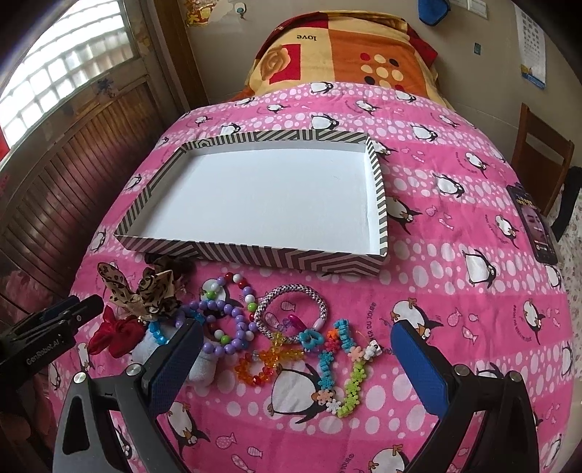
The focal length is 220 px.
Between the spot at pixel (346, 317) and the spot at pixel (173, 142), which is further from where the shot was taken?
spot at pixel (173, 142)

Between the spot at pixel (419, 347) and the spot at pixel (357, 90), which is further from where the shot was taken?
spot at pixel (357, 90)

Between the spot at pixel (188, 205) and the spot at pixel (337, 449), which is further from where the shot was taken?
spot at pixel (188, 205)

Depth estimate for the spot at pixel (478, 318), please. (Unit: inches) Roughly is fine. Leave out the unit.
7

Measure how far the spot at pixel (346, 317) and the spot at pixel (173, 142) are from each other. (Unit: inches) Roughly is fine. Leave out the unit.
19

